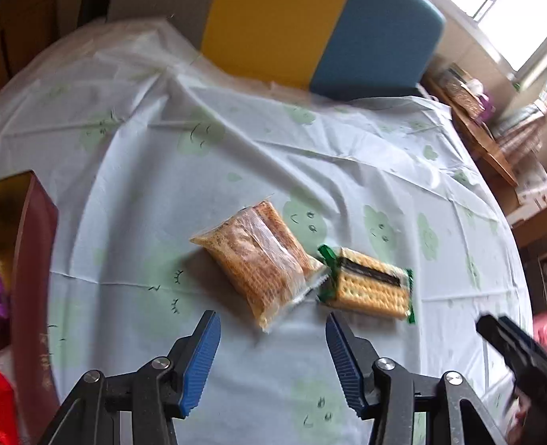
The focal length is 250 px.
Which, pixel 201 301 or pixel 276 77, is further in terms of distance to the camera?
pixel 276 77

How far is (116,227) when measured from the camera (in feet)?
0.54

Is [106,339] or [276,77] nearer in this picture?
[106,339]

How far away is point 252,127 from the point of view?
258 mm

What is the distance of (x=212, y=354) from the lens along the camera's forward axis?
0.09 metres

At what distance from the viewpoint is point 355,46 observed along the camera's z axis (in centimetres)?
60.5

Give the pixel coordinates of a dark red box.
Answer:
[33,259]

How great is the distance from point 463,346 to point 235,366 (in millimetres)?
288

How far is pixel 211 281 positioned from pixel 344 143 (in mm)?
238

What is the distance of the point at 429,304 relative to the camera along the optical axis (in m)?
0.23

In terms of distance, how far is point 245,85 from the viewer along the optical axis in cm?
62.3

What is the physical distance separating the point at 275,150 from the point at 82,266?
20.9cm

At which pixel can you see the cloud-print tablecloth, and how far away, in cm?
[198, 163], 21.2 cm

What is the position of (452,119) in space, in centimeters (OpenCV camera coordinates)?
(67.5, -41.6, 69.4)

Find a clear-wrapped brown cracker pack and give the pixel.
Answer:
(256,261)

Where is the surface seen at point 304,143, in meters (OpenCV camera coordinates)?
(0.036, -0.091, 0.271)

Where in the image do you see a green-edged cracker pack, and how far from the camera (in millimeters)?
(369, 287), 190 millimeters

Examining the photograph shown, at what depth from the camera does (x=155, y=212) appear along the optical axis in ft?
0.58

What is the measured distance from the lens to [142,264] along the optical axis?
15.6cm

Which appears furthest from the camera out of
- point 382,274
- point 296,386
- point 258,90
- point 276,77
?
point 276,77

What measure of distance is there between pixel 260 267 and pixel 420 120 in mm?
751
